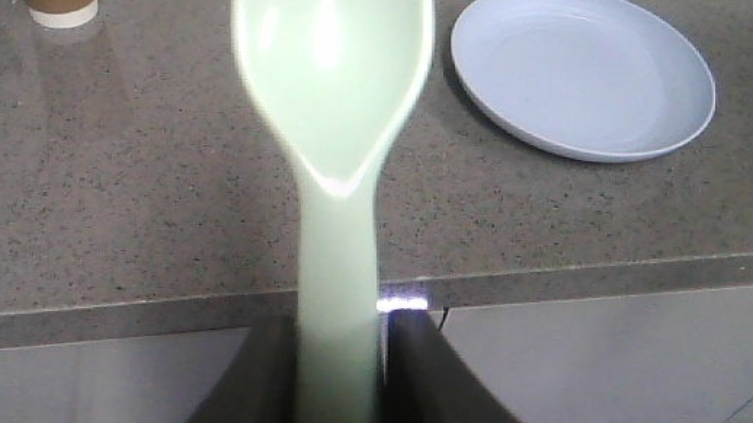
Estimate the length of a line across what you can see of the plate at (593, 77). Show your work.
Physical span ≈ 22.4 cm
Edges: (452, 37), (712, 111)
Span in the image = √((712 − 452)² + (111 − 37)²) = 270 px
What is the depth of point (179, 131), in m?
0.574
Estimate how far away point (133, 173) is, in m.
0.541
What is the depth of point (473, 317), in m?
0.568
